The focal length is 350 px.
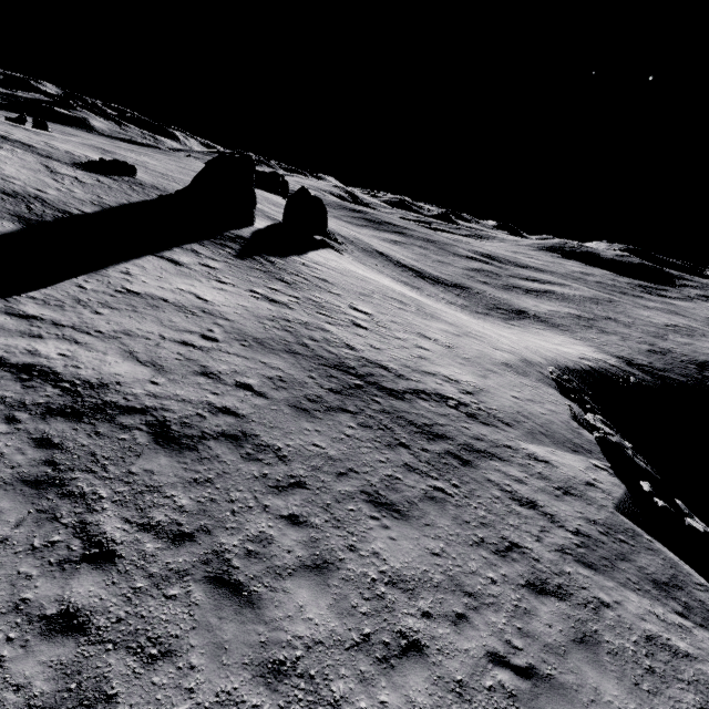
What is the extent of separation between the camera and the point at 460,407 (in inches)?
602

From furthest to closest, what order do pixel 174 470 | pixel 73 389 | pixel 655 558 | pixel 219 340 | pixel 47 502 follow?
pixel 219 340 > pixel 655 558 > pixel 73 389 > pixel 174 470 > pixel 47 502

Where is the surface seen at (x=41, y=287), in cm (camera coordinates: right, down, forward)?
(-1219, -261, 1381)

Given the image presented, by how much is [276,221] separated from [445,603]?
49.2m

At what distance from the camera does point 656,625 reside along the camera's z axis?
8359 mm

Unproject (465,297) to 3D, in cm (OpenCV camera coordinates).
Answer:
(2261, -1159, 7200)

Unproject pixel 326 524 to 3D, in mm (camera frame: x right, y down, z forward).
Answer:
(-660, 3972, 8281)

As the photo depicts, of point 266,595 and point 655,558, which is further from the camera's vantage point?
point 655,558

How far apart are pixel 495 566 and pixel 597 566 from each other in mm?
3308

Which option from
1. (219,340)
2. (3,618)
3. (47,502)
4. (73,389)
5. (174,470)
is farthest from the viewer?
(219,340)

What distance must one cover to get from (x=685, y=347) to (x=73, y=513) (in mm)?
98244

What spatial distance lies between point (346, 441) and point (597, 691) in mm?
7484

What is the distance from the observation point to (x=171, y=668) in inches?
208

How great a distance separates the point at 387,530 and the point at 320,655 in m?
3.07

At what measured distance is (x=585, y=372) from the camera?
4194 cm

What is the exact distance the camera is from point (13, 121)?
63000 millimetres

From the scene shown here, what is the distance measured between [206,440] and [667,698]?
11254 millimetres

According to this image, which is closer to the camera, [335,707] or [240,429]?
[335,707]

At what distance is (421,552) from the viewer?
27.3 ft

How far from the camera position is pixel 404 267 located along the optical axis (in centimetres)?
7444

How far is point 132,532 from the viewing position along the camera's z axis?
680cm

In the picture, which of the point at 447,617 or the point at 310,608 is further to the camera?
the point at 447,617

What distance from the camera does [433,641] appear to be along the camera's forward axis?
22.0 ft
